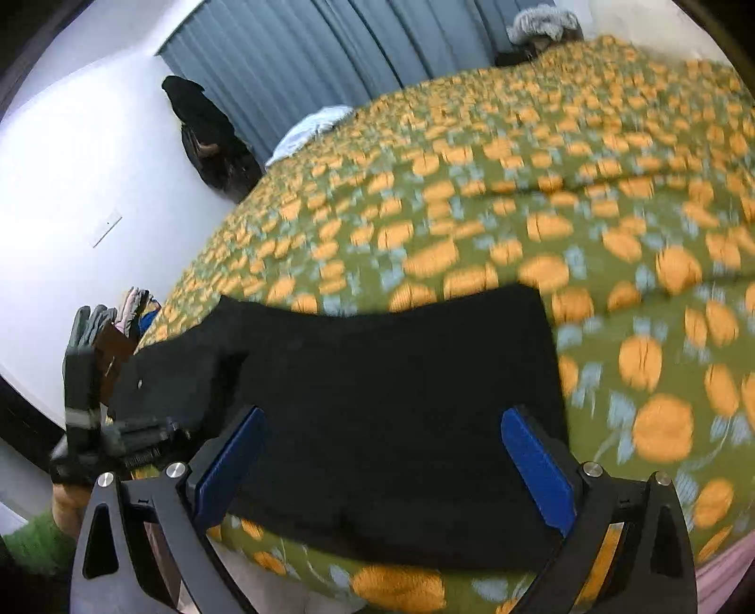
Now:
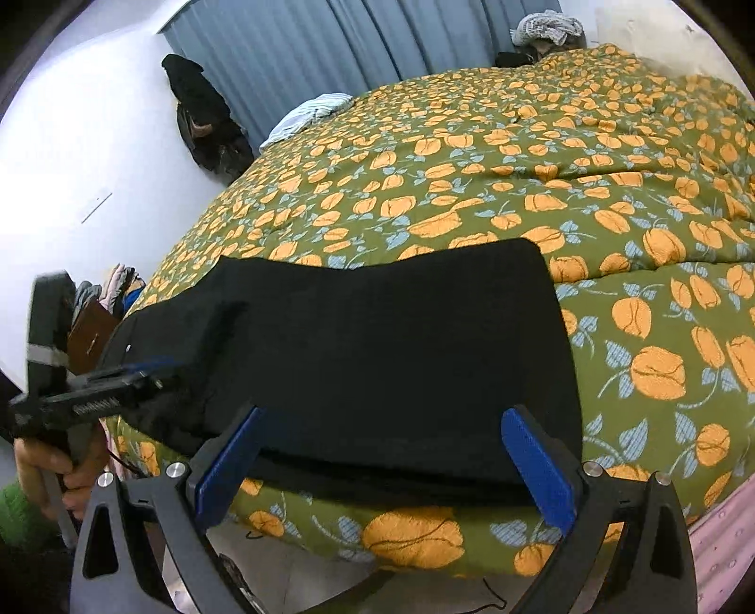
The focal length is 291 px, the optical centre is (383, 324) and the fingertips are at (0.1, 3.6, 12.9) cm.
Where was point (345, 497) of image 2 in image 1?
[336, 548]
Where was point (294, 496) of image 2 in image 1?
[291, 543]
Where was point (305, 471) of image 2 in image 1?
[299, 523]
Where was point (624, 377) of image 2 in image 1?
[624, 439]
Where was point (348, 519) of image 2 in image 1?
[339, 568]
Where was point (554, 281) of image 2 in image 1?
[556, 327]
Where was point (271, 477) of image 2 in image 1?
[270, 525]
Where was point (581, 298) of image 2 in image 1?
[585, 345]
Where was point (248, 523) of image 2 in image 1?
[254, 560]
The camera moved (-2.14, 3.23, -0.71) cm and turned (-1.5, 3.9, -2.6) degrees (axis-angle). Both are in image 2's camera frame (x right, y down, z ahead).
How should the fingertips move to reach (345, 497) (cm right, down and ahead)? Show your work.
Same point in image 1: (336, 548)
Lens distortion: too large to triangulate
Depth by eye ≈ 13.9 cm
Right of the camera ≈ -2.1 cm
Down from the camera ≈ 9.5 cm
From the fingertips = (right, down, depth) − fingertips = (-2.1, 9.5, 13.9) − (0.1, 3.6, 12.9) = (-2.2, 5.9, 1.0) cm
Between the fingers? no
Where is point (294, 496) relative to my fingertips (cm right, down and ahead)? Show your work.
Same point in image 1: (291, 543)
Lens distortion: too large to triangulate
Depth by eye ≈ 15.0 cm
Right of the camera ≈ -5.5 cm
Down from the camera ≈ 10.6 cm
From the fingertips = (right, down, depth) − fingertips = (-5.5, 10.6, 15.0) − (0.1, 3.6, 12.9) = (-5.6, 7.0, 2.1) cm
Between the fingers? no
